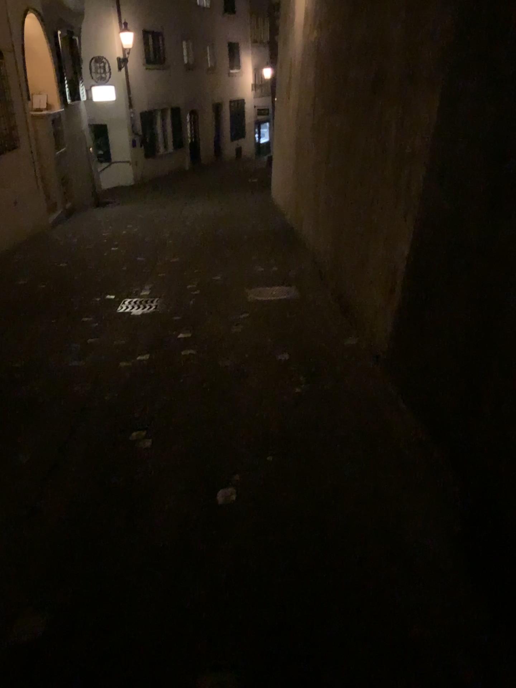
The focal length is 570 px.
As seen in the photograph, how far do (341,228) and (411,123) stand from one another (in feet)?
6.22

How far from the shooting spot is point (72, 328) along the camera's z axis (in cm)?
460

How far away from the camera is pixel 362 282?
394 cm

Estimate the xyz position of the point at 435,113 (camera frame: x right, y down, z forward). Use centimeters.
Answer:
(74, -93, 236)

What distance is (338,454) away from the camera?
2576 mm

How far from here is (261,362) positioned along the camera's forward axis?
3725 mm

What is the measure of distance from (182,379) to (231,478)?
1.21 m

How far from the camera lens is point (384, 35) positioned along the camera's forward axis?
129 inches

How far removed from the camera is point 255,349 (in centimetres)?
398

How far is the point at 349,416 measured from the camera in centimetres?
292

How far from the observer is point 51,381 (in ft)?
11.8

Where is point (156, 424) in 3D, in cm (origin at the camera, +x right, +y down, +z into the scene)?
(-53, 46, 298)

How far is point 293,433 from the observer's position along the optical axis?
280 centimetres

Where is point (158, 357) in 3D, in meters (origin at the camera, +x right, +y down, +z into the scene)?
(-0.68, 0.14, 3.93)
